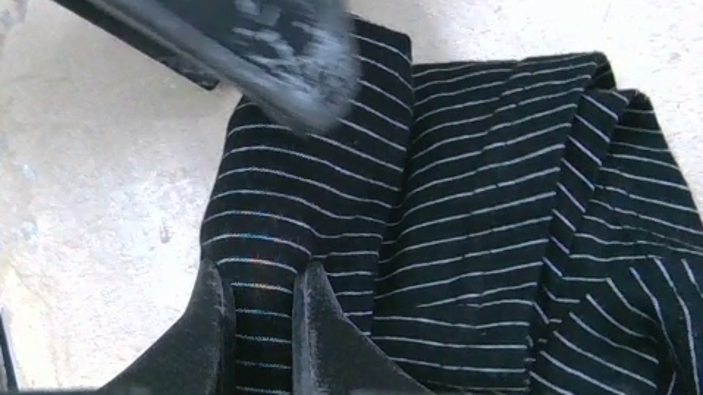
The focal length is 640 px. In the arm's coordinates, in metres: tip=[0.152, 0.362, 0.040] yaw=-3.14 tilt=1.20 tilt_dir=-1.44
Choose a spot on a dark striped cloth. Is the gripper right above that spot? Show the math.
Dark striped cloth: pixel (489, 206)
Going straight down, the gripper lands at: (306, 295)
Offset right in the image ≈ 0.051 m
Offset up in the image ≈ 0.016 m
Image right, in the arm's axes = (cos(yaw), sin(yaw)) = (cos(-3.14), sin(-3.14)) = (-1.000, -0.002)
Image up, in the arm's axes = (-sin(yaw), cos(yaw)) = (0.002, -1.000)
Move = offset right × image right + offset up × image up = 0.051 × (-1.000, -0.002) + 0.016 × (0.002, -1.000) = (-0.051, -0.016) m
Target = tip + move = (0.152, 0.362) + (-0.051, -0.016) = (0.101, 0.346) m
Length of the move = √((-0.051)² + (-0.016)²) = 0.053 m
Lined up (within 0.02 m)? 0.053 ≥ 0.02, so no
